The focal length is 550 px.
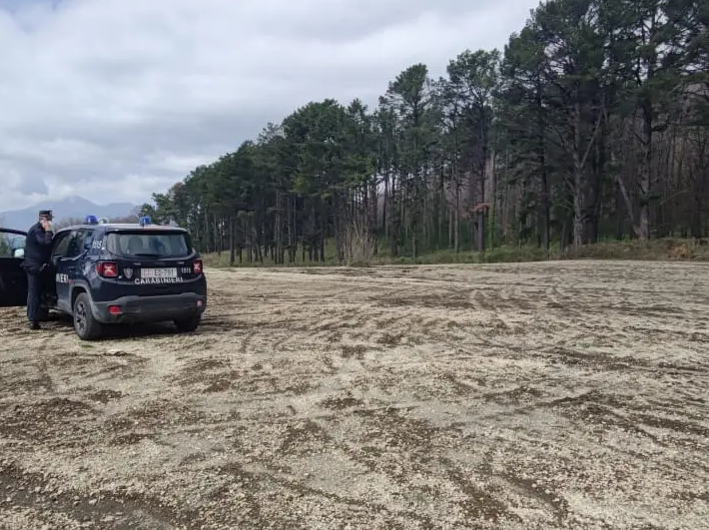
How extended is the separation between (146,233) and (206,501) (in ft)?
17.5

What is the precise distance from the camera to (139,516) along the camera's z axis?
2.85 metres

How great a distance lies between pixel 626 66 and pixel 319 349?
3485cm

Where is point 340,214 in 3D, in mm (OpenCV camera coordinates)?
(-1595, -4816, 53285)

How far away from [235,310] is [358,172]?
3741 cm

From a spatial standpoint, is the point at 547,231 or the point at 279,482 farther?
the point at 547,231

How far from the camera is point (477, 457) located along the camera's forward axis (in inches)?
147

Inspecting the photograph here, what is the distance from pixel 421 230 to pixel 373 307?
4720 cm

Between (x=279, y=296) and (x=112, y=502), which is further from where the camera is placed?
(x=279, y=296)

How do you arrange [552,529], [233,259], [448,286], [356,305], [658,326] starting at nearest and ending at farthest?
[552,529] < [658,326] < [356,305] < [448,286] < [233,259]

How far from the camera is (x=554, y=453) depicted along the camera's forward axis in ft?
12.5

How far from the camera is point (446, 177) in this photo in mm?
52525

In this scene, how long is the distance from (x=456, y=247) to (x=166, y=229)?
4384 cm

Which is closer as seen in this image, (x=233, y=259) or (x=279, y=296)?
(x=279, y=296)

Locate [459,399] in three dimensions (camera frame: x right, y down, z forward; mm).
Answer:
(920, 1211, 4965)

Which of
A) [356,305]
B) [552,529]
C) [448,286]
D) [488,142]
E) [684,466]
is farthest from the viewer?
[488,142]

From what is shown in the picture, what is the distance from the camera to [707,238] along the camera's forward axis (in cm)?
2930

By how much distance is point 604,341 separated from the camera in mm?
7598

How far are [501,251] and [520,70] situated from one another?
11884 mm

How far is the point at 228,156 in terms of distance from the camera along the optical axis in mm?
57737

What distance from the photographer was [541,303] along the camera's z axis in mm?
11557

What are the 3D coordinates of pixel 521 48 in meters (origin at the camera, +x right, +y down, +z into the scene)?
(10.22, -13.39, 35.59)

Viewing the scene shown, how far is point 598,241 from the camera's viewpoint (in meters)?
40.0
